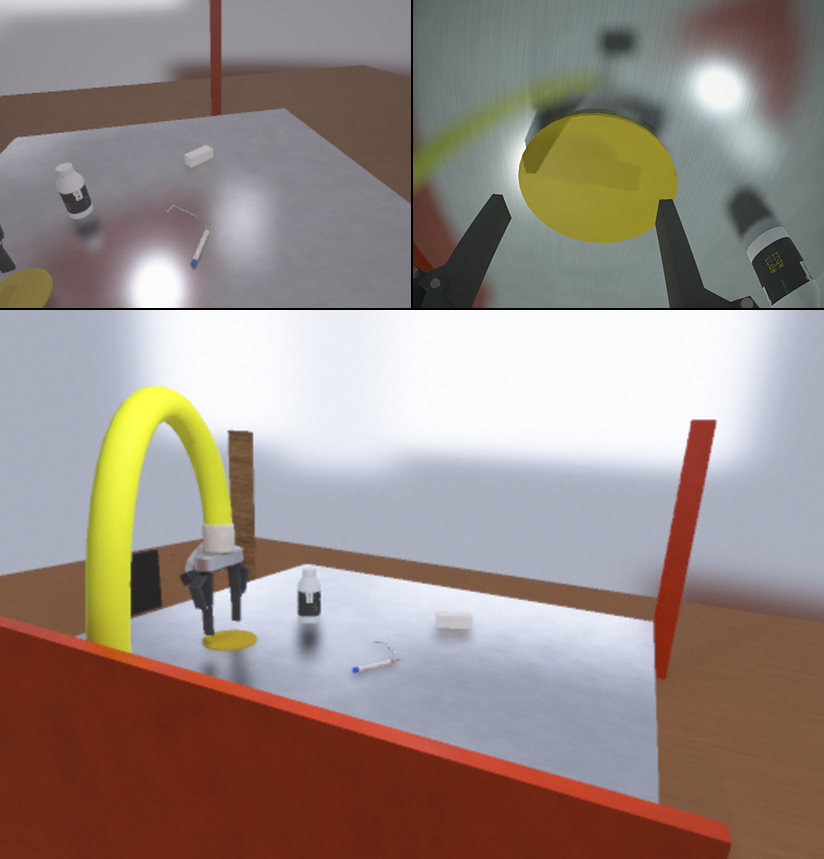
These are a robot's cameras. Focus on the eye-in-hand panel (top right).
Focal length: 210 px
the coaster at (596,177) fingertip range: 1.0 in
